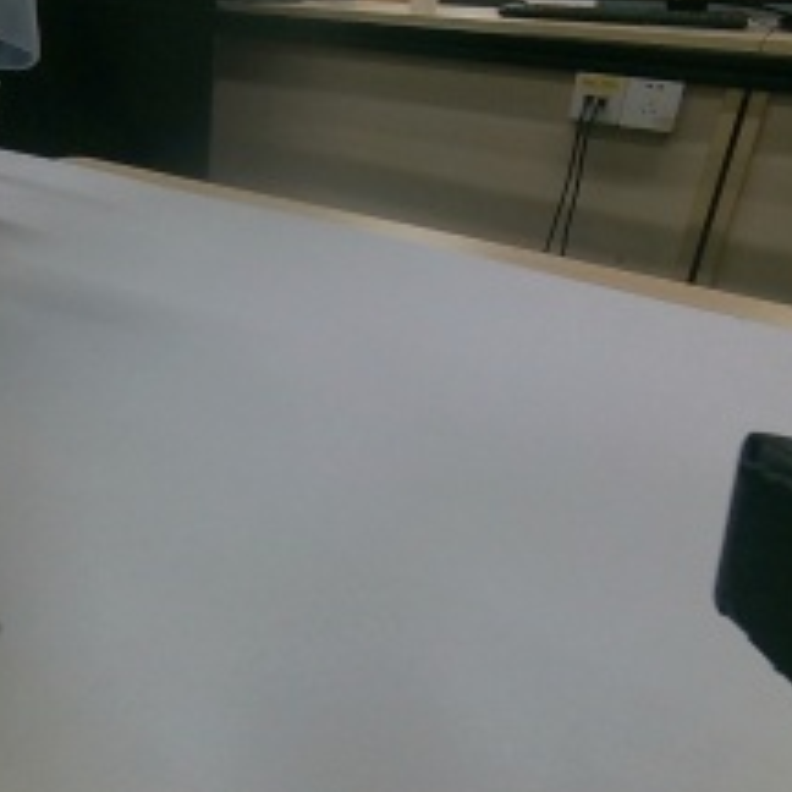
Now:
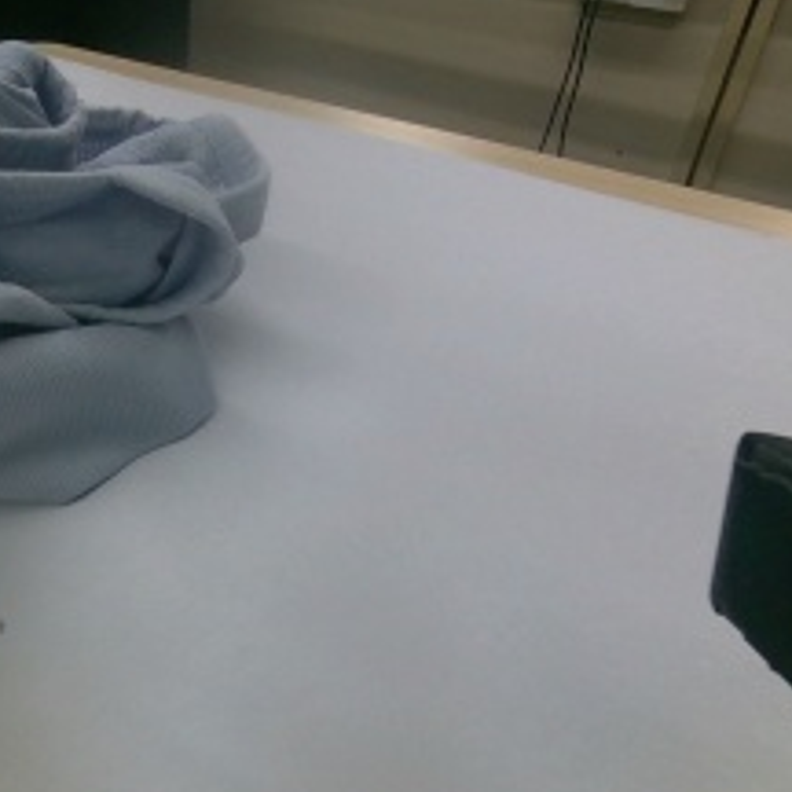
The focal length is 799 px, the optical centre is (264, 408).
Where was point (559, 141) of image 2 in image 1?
[561, 247]
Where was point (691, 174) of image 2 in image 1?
[691, 276]
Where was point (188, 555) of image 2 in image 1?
[193, 564]
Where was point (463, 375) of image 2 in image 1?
[448, 424]
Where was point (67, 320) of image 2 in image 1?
moved
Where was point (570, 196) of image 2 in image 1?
[553, 279]
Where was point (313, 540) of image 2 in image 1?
[306, 554]
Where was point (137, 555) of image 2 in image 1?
[147, 563]
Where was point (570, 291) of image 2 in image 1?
[549, 357]
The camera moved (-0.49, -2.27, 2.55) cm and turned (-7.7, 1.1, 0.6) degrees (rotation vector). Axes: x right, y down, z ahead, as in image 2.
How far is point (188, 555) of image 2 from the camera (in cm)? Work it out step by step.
Same point in image 1: (193, 564)
Lens distortion: small
Corrected for the turn = (193, 564) rotated by (7.7, -1.1, -0.6) degrees = (180, 456)
Disparity in y = 456 - 555 = -99 px
Pixels from centre = 456 - 408 = 48 px
Depth = (focal length * move down - pixels from centre * move ahead) / disparity = (799 * (-2.27) - 48 * 2.55) / (-99) = (-1813.73 - 122.4) / (-99) = -1936.13 / (-99) = 19.6 cm
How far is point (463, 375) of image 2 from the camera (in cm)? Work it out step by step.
Same point in image 1: (448, 424)
Lens distortion: small
Corrected for the turn = (448, 424) rotated by (7.7, -1.1, -0.6) degrees = (433, 315)
Disparity in y = 315 - 375 = -60 px
Pixels from centre = 315 - 408 = -93 px
Depth = (focal length * move down - pixels from centre * move ahead) / disparity = (799 * (-2.27) - (-93) * 2.55) / (-60) = (-1813.73 - (-237.15)) / (-60) = -1576.58 / (-60) = 26.3 cm
